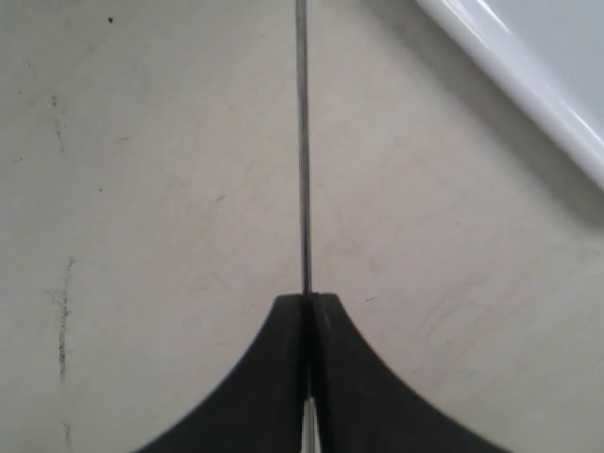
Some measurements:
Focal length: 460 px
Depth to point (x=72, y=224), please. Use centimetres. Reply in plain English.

The range from the camera to point (x=72, y=224) is 20.3 centimetres.

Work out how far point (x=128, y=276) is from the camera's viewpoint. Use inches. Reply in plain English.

Point (x=128, y=276) has a depth from the camera of 8.3 inches.

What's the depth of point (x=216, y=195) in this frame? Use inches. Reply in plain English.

The camera is separated from point (x=216, y=195) by 7.8 inches.

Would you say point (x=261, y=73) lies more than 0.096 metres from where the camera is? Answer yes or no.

yes

